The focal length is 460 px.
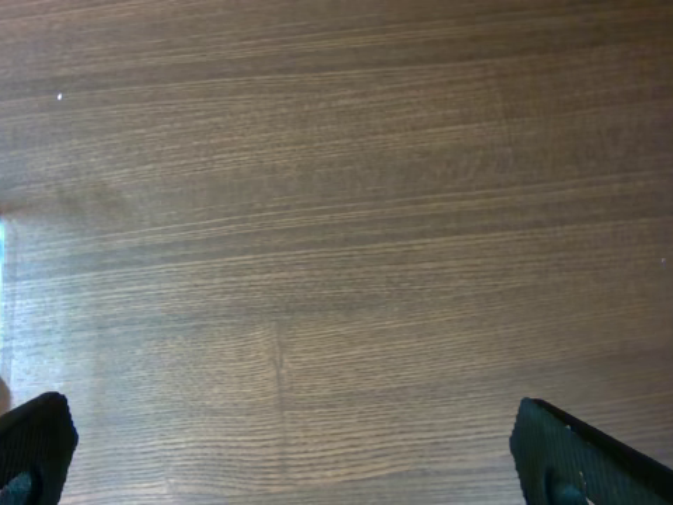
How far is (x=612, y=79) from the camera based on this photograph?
32.7cm

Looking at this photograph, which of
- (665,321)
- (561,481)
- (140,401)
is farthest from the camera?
(665,321)

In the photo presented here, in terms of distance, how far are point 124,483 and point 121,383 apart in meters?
0.061

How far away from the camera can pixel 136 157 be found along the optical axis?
304 mm

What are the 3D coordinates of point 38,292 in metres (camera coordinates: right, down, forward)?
(-0.201, 0.027, 0.287)

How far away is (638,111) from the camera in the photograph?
1.064ft

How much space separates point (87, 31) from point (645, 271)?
1.370ft

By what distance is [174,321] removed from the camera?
0.289 metres

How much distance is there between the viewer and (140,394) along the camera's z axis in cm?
28.1

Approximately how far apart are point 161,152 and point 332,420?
0.695ft

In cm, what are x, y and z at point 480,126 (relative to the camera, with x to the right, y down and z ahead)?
(9.6, -8.5, 31.8)

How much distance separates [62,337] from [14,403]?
0.170 ft

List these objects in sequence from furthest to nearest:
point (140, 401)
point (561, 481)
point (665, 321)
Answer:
point (665, 321) > point (140, 401) > point (561, 481)

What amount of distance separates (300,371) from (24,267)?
200 mm

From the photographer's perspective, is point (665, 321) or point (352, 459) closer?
point (352, 459)

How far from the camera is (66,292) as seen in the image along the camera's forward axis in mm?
288

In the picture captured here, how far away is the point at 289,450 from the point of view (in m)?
0.281

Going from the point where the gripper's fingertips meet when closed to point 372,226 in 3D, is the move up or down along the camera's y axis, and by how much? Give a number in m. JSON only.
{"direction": "up", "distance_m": 0.052}

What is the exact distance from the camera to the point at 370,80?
31.9 centimetres

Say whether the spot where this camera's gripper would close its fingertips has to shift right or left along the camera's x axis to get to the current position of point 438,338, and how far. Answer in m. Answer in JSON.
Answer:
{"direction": "right", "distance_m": 0.073}

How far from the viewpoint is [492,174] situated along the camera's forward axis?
31.3 centimetres

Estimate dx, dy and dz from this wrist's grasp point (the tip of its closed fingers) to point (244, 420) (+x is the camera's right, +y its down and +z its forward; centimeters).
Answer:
(-4.9, 7.1, 18.8)

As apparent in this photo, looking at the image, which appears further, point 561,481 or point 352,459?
point 352,459

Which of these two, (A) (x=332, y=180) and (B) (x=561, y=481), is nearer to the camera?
(B) (x=561, y=481)

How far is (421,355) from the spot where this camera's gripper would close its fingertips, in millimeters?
211

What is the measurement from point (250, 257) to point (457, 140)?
0.525 ft

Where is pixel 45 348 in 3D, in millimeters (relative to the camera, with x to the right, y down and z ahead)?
(-192, 64, 282)
